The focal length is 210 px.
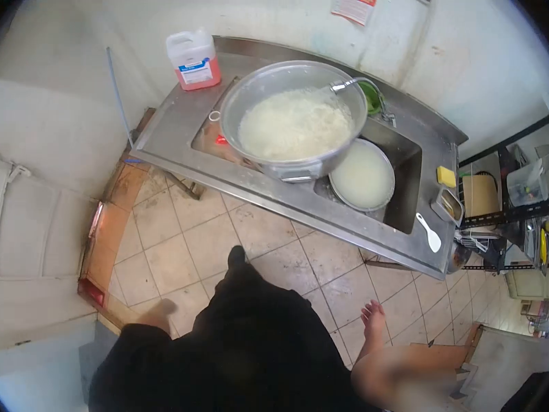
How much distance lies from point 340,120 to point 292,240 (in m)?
0.996

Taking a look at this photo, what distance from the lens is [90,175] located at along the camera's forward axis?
1.459m

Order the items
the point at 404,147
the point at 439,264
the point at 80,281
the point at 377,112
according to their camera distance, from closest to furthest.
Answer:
the point at 439,264
the point at 377,112
the point at 404,147
the point at 80,281

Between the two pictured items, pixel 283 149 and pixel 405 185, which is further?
pixel 405 185

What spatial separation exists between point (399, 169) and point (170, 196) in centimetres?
168.9

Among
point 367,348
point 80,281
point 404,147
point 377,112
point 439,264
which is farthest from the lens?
point 80,281

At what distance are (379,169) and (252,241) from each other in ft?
3.331

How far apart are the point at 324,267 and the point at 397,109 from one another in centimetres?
117.9

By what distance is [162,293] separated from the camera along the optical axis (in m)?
1.444

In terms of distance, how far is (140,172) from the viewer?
164.6 cm

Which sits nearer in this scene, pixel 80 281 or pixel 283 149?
pixel 283 149

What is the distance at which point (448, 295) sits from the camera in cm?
139.8

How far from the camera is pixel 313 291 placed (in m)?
1.478

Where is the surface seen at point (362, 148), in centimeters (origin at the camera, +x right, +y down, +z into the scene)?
(43.9, -29.1, 96.3)

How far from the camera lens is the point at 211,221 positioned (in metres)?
1.589

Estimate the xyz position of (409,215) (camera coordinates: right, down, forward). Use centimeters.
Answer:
(58.0, 3.6, 77.4)

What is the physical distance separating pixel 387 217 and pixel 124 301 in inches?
83.70

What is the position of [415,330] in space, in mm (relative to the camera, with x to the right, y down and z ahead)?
(1324, 1129, 1377)

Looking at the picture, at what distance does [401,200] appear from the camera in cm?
91.9

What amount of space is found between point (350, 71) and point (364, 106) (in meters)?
0.506

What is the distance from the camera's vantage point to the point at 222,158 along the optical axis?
788 mm

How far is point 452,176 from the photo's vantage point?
0.766 m

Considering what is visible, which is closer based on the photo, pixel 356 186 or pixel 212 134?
pixel 212 134
